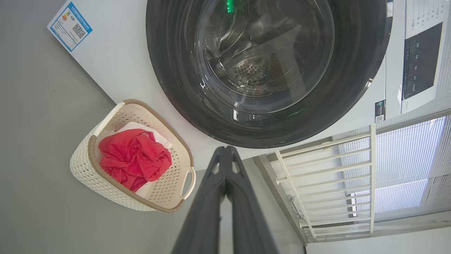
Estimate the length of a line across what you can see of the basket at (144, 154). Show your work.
Actual size ≈ 23.4 cm
Endpoints: (111, 200), (168, 124)
Size in pixels = sqrt((168 - 111)^2 + (200 - 124)^2) = 95 px
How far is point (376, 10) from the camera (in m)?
0.265
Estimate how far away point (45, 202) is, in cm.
31.8
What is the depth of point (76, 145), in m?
0.391
